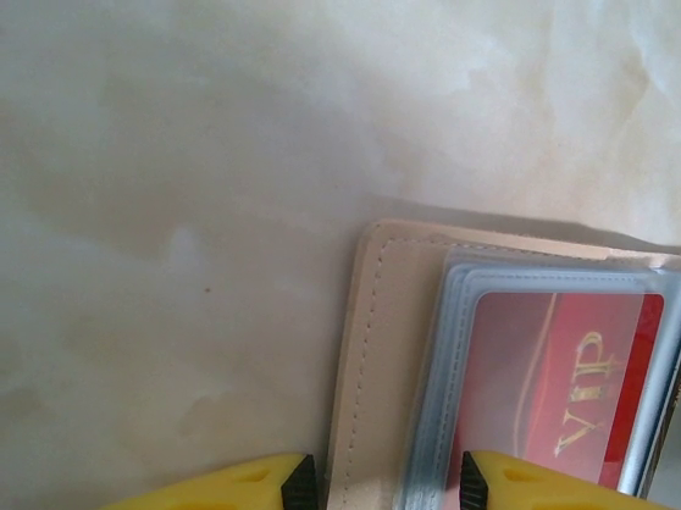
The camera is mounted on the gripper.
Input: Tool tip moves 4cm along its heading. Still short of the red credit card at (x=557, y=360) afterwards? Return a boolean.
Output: False
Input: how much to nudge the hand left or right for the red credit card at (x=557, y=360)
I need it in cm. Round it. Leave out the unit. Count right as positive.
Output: 4
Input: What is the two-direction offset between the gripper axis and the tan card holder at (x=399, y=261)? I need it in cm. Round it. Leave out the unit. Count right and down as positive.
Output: 0, -4
